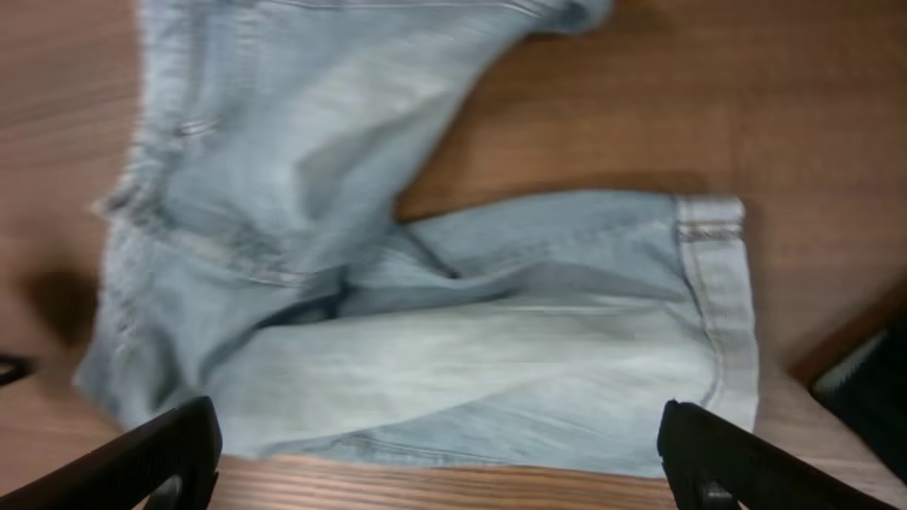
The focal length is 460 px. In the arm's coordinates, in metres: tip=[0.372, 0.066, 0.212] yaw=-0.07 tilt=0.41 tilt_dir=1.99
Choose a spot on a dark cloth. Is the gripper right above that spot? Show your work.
Dark cloth: at (876, 383)
Going straight down, the gripper lands at: (517, 283)
Error right in the picture ≈ 0.200 m
Error up in the picture ≈ -0.047 m
Picture right, in the arm's axes = (cos(yaw), sin(yaw)) = (cos(-0.07), sin(-0.07)) = (0.998, -0.070)
Picture up, in the arm's axes = (-sin(yaw), cos(yaw)) = (0.070, 0.998)
Move = error right · picture right + error up · picture up = 0.200 · (0.998, -0.070) + (-0.047) · (0.070, 0.998) = (0.196, -0.061) m
Target = tip + move = (0.372, 0.066) + (0.196, -0.061) = (0.568, 0.005) m
Distance to move = √(0.196² + (-0.061)²) = 0.205 m
Lined up (within 0.02 m)? 0.205 ≥ 0.02, so no
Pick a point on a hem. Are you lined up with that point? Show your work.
Hem: at (716, 296)
Going straight down, the gripper lands at: (517, 283)
Error right in the picture ≈ 0.117 m
Error up in the picture ≈ -0.002 m
Picture right, in the arm's axes = (cos(yaw), sin(yaw)) = (cos(-0.07), sin(-0.07)) = (0.998, -0.070)
Picture up, in the arm's axes = (-sin(yaw), cos(yaw)) = (0.070, 0.998)
Move = error right · picture right + error up · picture up = 0.117 · (0.998, -0.070) + (-0.002) · (0.070, 0.998) = (0.117, -0.010) m
Target = tip + move = (0.372, 0.066) + (0.117, -0.010) = (0.489, 0.056) m
Distance to move = √(0.117² + (-0.010)²) = 0.117 m
Lined up (within 0.02 m)? 0.117 ≥ 0.02, so no
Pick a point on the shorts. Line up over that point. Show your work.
Shorts: at (424, 284)
Going straight down, the gripper lands at: (517, 283)
Error right in the picture ≈ -0.064 m
Error up in the picture ≈ -0.002 m
Picture right, in the arm's axes = (cos(yaw), sin(yaw)) = (cos(-0.07), sin(-0.07)) = (0.998, -0.070)
Picture up, in the arm's axes = (-sin(yaw), cos(yaw)) = (0.070, 0.998)
Move = error right · picture right + error up · picture up = -0.064 · (0.998, -0.070) + (-0.002) · (0.070, 0.998) = (-0.064, 0.002) m
Target = tip + move = (0.372, 0.066) + (-0.064, 0.002) = (0.308, 0.068) m
Distance to move = √((-0.064)² + 0.002²) = 0.064 m
Already lined up (within 0.02 m)? 0.064 ≥ 0.02, so no
